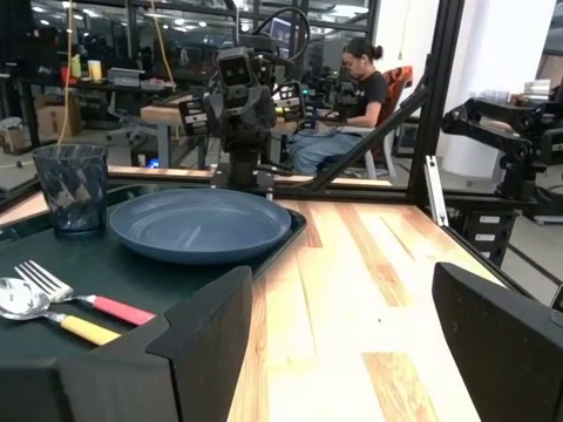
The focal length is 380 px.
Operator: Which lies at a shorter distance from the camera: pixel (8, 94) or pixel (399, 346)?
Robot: pixel (399, 346)
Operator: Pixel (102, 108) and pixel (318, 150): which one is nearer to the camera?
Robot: pixel (318, 150)
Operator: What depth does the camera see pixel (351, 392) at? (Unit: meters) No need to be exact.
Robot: 0.3 metres
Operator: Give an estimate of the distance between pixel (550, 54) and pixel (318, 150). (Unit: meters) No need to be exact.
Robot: 3.3 metres
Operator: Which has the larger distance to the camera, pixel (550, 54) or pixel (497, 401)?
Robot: pixel (550, 54)
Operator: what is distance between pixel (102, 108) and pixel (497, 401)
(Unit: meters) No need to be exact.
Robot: 4.9 metres
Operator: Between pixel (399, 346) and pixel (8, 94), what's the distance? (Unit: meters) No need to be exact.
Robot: 4.9 metres
